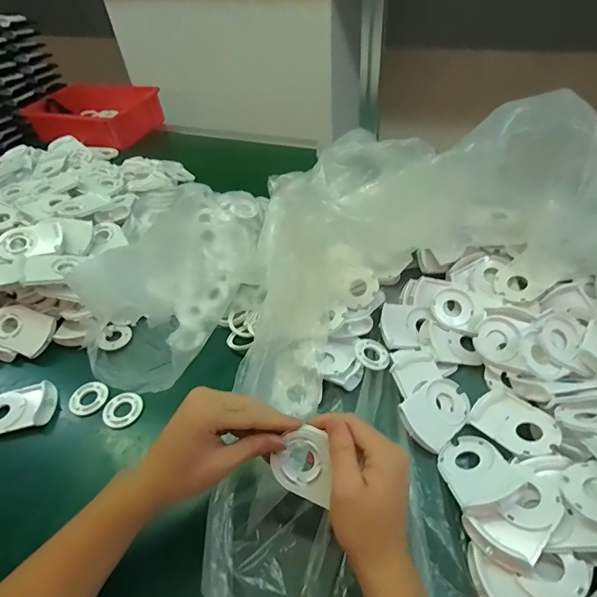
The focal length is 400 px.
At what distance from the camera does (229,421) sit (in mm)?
316

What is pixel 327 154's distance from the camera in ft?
2.034

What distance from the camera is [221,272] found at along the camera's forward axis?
592 millimetres

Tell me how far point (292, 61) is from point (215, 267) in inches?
70.68

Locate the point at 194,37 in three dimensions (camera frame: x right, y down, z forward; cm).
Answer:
(-44.9, -113.2, 176.7)

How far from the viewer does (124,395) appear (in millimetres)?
487

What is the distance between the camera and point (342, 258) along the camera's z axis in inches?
21.63

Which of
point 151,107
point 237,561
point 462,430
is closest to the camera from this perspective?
point 237,561

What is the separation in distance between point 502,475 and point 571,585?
0.085 m

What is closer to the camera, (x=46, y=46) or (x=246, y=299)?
(x=246, y=299)

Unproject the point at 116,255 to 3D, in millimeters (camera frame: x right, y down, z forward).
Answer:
(-231, -54, 515)

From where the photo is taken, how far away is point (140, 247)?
1.807 ft

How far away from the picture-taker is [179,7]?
1.647 m

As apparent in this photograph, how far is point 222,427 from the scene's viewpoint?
314 millimetres

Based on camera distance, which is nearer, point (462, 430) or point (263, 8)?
point (462, 430)

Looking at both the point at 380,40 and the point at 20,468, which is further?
the point at 380,40

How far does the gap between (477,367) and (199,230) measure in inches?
17.87

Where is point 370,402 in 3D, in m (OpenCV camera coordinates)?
(0.079, 0.116, 0.445)

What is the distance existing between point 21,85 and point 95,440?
44.08 inches

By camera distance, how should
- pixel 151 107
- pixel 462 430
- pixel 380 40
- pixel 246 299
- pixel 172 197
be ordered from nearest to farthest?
pixel 462 430
pixel 246 299
pixel 172 197
pixel 380 40
pixel 151 107

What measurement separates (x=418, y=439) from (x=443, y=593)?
12.8 cm

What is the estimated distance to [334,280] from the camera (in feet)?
1.780

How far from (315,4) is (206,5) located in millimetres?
483
